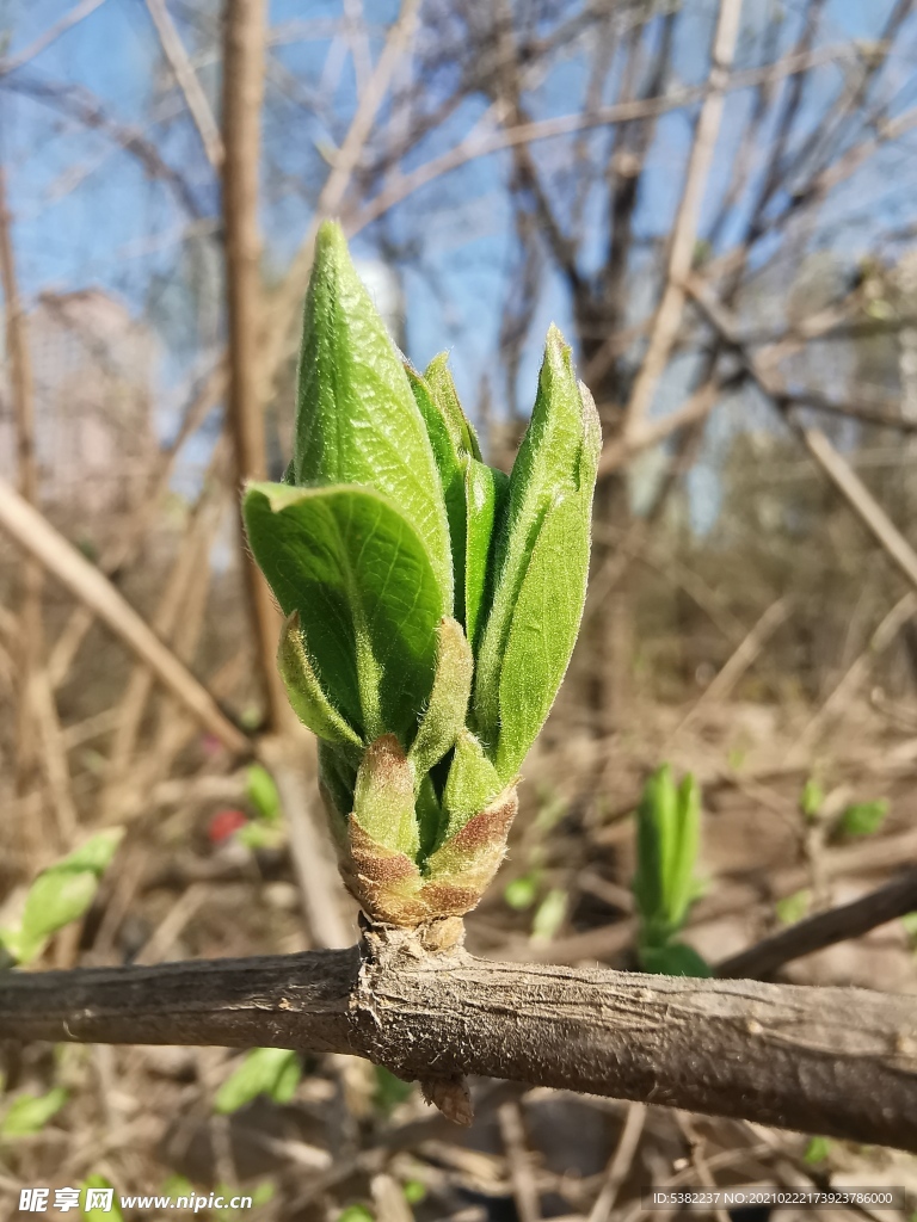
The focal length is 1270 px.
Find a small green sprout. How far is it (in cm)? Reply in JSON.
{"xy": [418, 594], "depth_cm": 7.2}
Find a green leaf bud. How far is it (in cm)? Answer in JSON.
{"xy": [540, 565], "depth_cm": 7.2}
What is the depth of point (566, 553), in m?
0.073
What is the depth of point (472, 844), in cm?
7.7
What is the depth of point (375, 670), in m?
0.076
